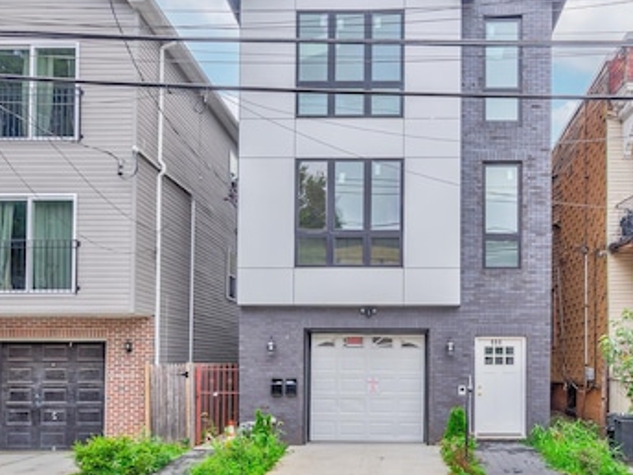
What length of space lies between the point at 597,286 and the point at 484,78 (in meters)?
5.11

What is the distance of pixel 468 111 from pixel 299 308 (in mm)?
4949

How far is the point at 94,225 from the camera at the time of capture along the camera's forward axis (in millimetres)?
16487

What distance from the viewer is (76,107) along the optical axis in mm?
16702

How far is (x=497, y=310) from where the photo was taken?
54.4ft

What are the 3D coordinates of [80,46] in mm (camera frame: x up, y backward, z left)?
(3538, -16740, 4366)

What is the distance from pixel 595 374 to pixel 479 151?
17.8 feet

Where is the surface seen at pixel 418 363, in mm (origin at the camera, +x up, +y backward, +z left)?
(-2379, -16855, -1938)

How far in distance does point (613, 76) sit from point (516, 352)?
5.70m

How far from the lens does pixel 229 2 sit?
17.7 metres

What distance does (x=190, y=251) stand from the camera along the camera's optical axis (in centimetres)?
1990

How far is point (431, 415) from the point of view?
16442 millimetres

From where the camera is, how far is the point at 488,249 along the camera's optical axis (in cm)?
1676

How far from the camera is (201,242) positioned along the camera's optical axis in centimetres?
2107

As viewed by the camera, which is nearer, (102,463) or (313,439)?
(102,463)

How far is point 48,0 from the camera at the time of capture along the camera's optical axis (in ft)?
55.3

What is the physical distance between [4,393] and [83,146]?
16.0ft

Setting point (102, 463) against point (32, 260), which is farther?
point (32, 260)

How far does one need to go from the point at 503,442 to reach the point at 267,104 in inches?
300

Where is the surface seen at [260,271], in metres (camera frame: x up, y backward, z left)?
(-0.62, -16.67, 1.03)
